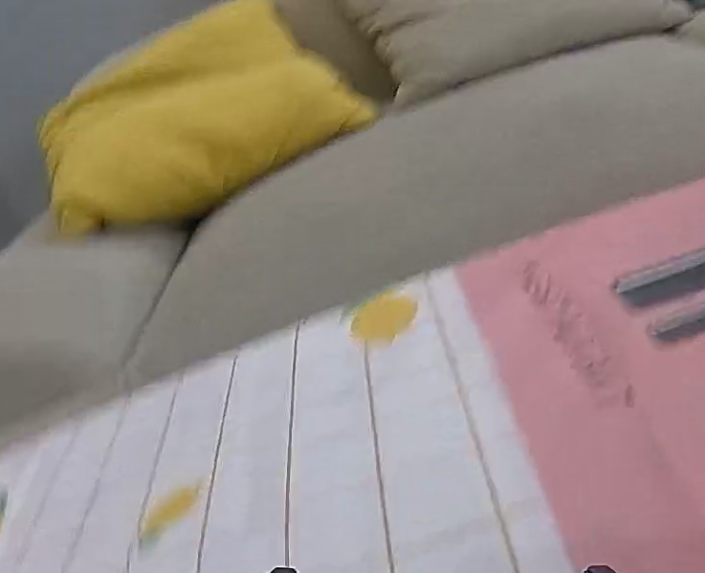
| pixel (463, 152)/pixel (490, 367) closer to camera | Pixel (490, 367) |
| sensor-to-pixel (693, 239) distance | 42 cm |
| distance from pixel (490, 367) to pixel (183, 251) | 59 cm |
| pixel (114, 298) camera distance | 75 cm |
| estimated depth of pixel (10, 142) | 142 cm |
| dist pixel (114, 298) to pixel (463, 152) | 40 cm |
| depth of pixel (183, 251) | 89 cm |
